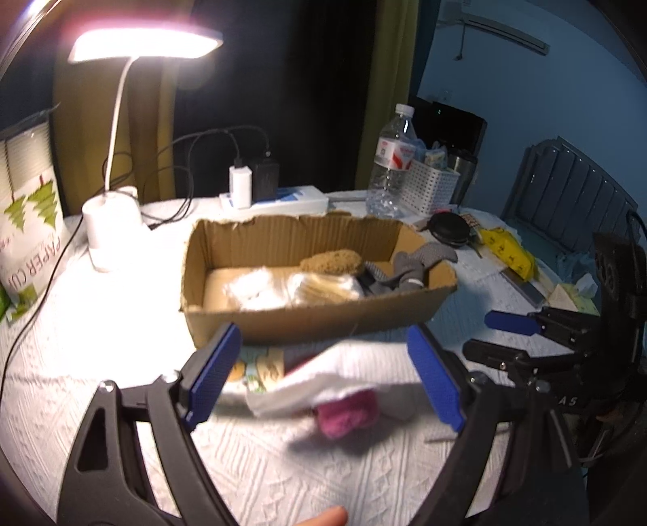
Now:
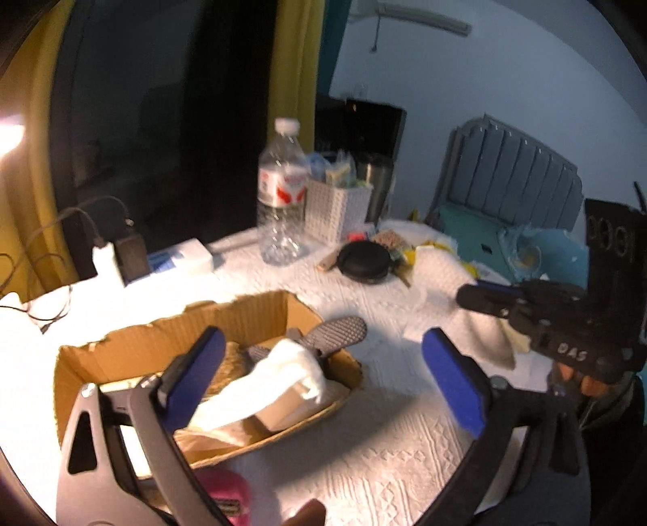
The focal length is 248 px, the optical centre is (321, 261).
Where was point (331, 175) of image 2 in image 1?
[430, 157]
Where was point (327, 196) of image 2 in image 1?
[424, 174]
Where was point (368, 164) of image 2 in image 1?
[457, 156]
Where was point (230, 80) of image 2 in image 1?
[334, 67]
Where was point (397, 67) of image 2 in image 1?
[480, 78]
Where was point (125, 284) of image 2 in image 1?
[252, 203]
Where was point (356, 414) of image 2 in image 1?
[440, 327]
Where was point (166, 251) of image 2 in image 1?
[287, 189]
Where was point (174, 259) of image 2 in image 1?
[296, 195]
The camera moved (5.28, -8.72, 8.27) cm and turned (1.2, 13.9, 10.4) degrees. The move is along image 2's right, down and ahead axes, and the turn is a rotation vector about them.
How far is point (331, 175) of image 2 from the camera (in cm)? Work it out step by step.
In image 1: (430, 157)
Lens distortion: too large to triangulate
Depth ≈ 40.7 cm
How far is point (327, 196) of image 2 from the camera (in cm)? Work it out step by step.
In image 1: (424, 174)
Lens distortion: too large to triangulate
Depth ≈ 43.7 cm
